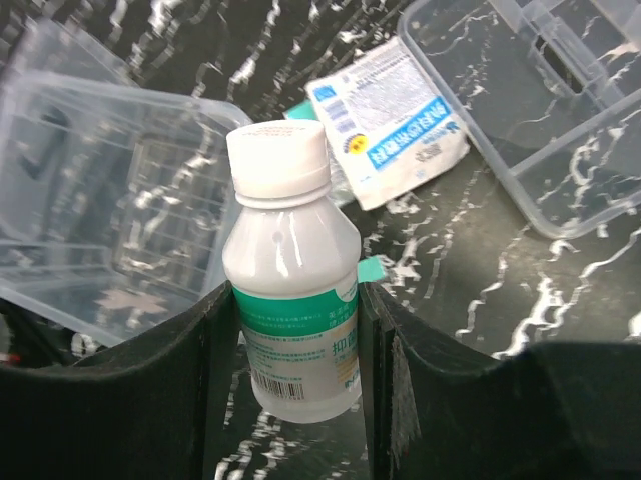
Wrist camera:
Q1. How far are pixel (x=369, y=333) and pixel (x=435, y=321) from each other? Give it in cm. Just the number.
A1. 20.9

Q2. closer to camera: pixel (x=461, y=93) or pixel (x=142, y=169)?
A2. pixel (x=461, y=93)

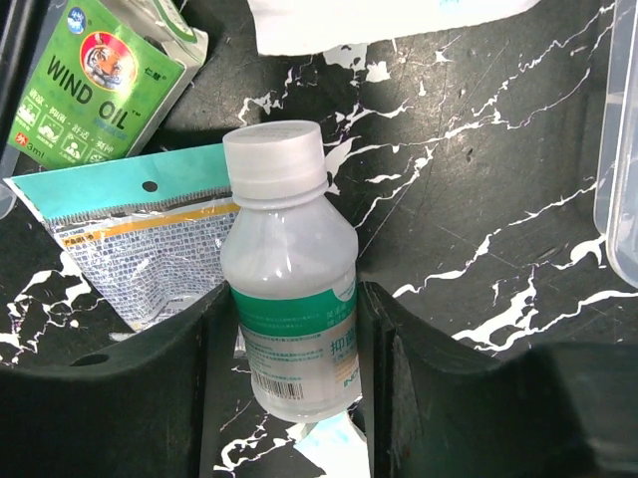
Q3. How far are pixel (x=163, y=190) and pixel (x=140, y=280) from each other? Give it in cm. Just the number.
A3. 3.8

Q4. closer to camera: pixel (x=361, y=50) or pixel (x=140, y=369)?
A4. pixel (x=140, y=369)

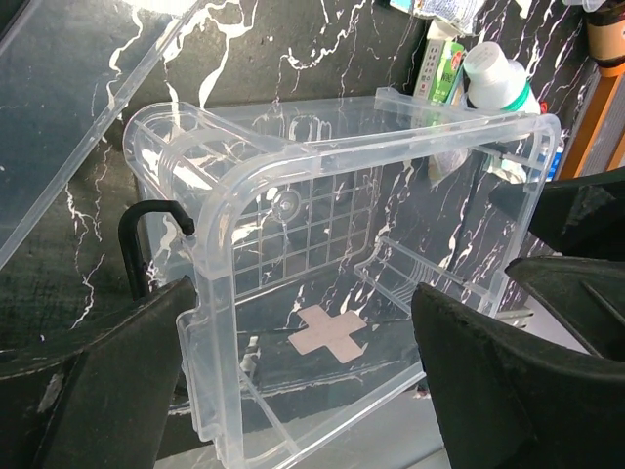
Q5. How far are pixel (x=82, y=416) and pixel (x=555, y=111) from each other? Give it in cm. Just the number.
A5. 56.1

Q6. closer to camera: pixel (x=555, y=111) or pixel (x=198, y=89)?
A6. pixel (x=198, y=89)

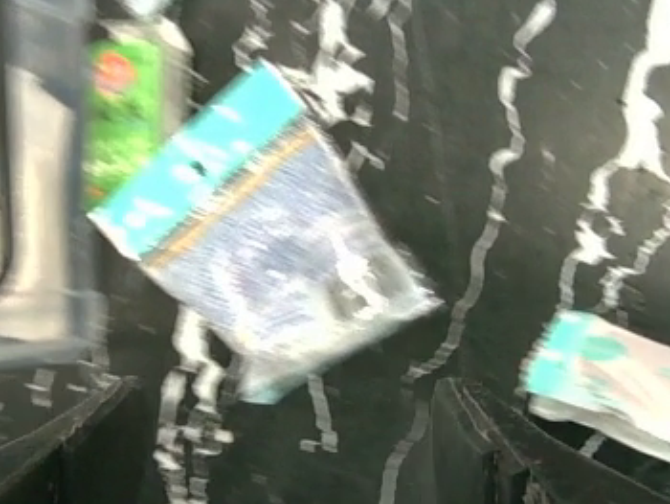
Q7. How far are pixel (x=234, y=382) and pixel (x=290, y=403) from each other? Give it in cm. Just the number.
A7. 2.3

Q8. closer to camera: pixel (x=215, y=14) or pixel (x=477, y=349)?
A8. pixel (x=477, y=349)

